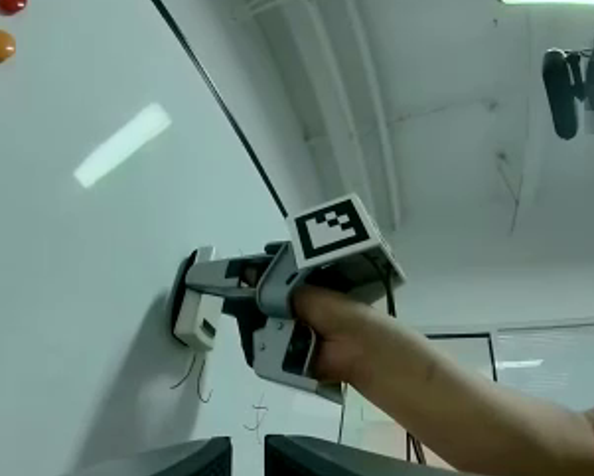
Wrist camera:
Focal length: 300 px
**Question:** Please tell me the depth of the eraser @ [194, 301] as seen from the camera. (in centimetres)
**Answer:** 27.6 centimetres

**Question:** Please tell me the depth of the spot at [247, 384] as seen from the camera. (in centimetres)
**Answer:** 36.9 centimetres

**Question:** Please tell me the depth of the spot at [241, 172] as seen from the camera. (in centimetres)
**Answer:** 46.6 centimetres

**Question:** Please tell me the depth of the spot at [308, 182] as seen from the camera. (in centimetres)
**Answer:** 221.3 centimetres

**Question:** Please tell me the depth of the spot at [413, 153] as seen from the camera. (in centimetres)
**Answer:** 229.6 centimetres

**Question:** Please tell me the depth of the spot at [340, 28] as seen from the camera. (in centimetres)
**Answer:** 170.1 centimetres

